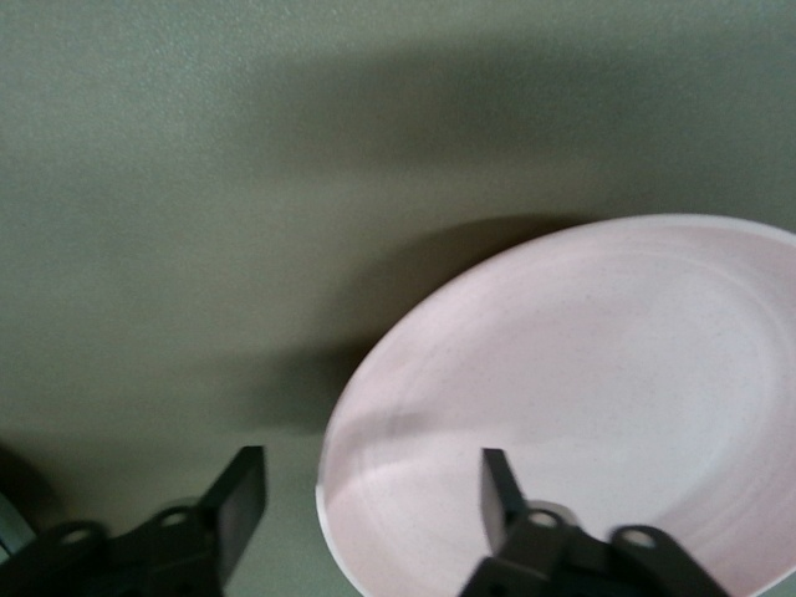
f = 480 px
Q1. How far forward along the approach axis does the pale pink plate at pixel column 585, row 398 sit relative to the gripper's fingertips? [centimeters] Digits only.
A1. 1.6

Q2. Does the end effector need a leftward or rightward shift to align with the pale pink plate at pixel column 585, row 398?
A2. right

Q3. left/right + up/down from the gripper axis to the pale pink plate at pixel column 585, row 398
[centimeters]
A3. right 7.8, up 2.6

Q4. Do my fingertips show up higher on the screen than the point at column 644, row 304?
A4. no

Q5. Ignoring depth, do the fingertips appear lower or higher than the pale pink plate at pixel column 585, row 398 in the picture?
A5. lower

